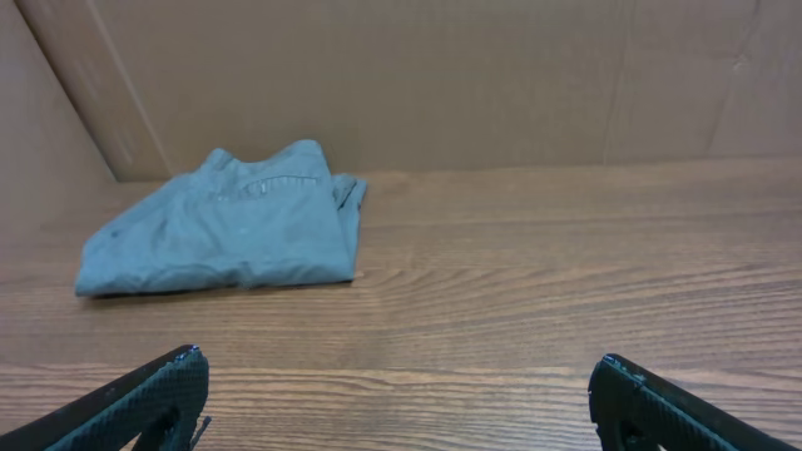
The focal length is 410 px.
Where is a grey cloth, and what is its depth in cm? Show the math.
Location: (246, 224)
Opposite edges: (106, 224), (359, 209)
Size in the image = √((359 - 106)² + (224 - 209)²) = 253 px
Real size ≈ 27.6 cm
Distance from the camera = focal length · real size / size in the image = 410 · 27.6 / 253 = 44.7 cm
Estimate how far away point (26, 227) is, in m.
0.545
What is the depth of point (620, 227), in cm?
44.1
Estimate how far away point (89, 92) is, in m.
0.586
